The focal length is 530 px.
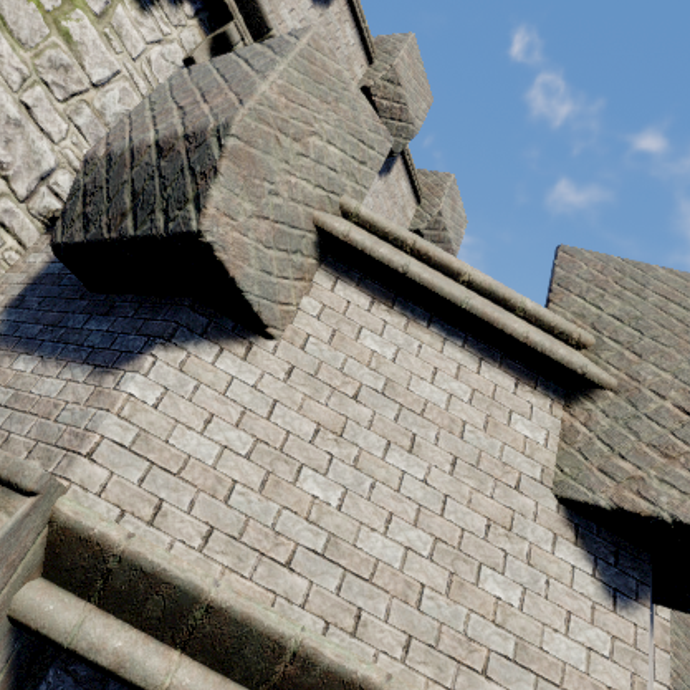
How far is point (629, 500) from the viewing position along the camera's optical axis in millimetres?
3216

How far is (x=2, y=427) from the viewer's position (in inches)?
110

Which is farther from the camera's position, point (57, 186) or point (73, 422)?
point (57, 186)

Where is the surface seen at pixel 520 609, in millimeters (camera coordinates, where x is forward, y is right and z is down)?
(3006, 897, 1368)

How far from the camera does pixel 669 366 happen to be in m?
3.63

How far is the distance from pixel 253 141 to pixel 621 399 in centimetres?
279

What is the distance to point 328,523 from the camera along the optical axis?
9.17 ft

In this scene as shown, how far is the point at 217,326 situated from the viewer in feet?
9.84

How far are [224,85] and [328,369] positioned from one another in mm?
1870

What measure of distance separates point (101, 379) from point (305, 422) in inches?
44.6

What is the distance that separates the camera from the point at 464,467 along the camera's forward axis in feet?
10.6

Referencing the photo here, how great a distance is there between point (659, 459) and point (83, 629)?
3141 millimetres

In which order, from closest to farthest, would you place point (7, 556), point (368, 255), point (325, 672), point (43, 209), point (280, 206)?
point (7, 556)
point (325, 672)
point (280, 206)
point (368, 255)
point (43, 209)

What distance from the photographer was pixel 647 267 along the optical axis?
4188mm

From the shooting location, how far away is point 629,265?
167 inches

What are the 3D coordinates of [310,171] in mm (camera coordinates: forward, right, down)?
(3282, -230, -1114)

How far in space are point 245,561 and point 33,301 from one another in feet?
8.09

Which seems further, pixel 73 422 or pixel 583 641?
pixel 583 641

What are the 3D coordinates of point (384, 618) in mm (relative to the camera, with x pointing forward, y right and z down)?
(2718, 175, 1306)

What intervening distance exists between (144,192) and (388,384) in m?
1.81

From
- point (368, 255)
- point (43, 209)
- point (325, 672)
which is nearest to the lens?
point (325, 672)

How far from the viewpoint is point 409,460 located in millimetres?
3117

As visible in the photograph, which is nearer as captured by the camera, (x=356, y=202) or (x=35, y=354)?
(x=35, y=354)
